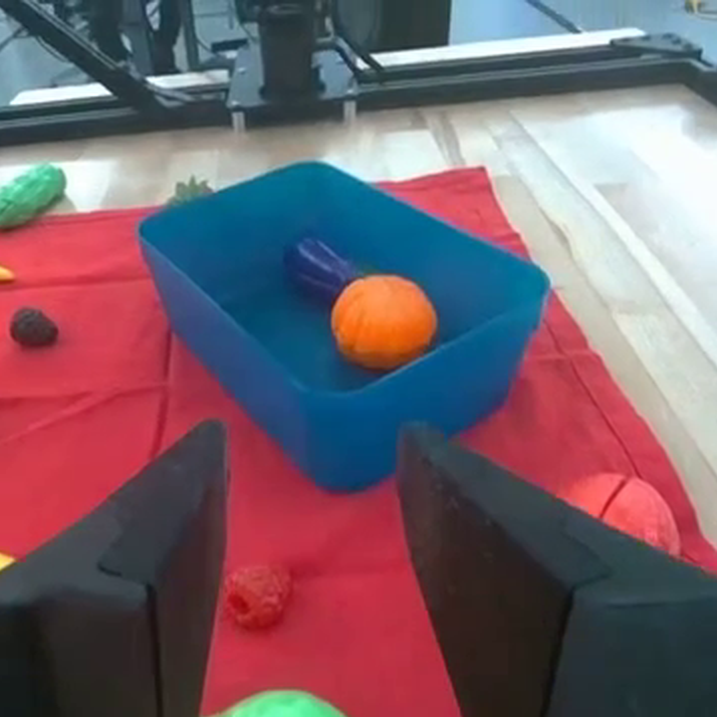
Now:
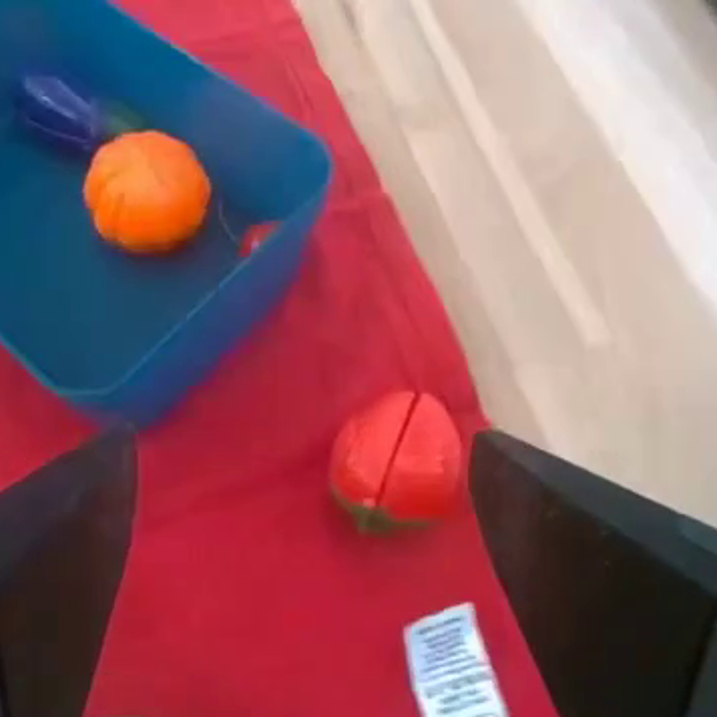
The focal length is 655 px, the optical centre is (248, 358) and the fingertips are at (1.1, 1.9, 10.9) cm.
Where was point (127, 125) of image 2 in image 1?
[373, 273]
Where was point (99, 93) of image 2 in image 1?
[352, 258]
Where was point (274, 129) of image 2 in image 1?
[496, 267]
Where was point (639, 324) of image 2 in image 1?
out of view
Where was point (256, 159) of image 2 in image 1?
[476, 291]
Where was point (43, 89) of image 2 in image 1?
[310, 250]
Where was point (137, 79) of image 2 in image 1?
[383, 245]
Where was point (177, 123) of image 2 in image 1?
[413, 275]
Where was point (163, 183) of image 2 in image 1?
[398, 305]
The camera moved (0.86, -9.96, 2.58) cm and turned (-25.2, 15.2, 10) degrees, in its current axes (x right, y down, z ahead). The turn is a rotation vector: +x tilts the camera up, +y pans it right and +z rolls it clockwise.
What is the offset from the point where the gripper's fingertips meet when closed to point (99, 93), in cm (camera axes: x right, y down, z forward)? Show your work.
In image 1: (352, 258)
Lens distortion: small
Corrected for the turn = (352, 258) rotated by (25.2, -15.2, -10) degrees = (126, -85)
Shift in y = -85 - 93 = -178 px
Pixels from centre = -85 - 358 = -443 px
Depth = (focal length × move down - pixels from centre × move ahead) / shift = (655 × (-9.96) - (-443) × 2.58) / (-178) = (-6523.8 - (-1142.94)) / (-178) = -5380.86 / (-178) = 30.2 cm
Right of the camera = (x - centre x) × depth / focal length = (99 - 248) × 30.2 / 655 = -6.9 cm
Down from the camera = (y - centre y) × depth / focal length = (93 - 358) × 30.2 / 655 = -12.2 cm
Offset = (right, down, depth) - fingertips = (-6.9, -12.2, 30.2) - (1.1, 1.9, 10.9) = (-8.0, -14.1, 19.3) cm
Between the fingers? no
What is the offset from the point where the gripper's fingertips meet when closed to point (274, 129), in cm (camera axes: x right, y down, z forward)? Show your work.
In image 1: (496, 267)
Lens distortion: small
Corrected for the turn = (496, 267) rotated by (25.2, -15.2, -10) degrees = (288, -86)
Shift in y = -86 - 129 = -215 px
Pixels from centre = -86 - 358 = -444 px
Depth = (focal length × move down - pixels from centre × move ahead) / shift = (655 × (-9.96) - (-444) × 2.58) / (-215) = (-6523.8 - (-1145.52)) / (-215) = -5378.28 / (-215) = 25.0 cm
Right of the camera = (x - centre x) × depth / focal length = (274 - 248) × 25.0 / 655 = 1.0 cm
Down from the camera = (y - centre y) × depth / focal length = (129 - 358) × 25.0 / 655 = -8.7 cm
Offset = (right, down, depth) - fingertips = (1.0, -8.7, 25.0) - (1.1, 1.9, 10.9) = (-0.1, -10.6, 14.1) cm
Between the fingers? no
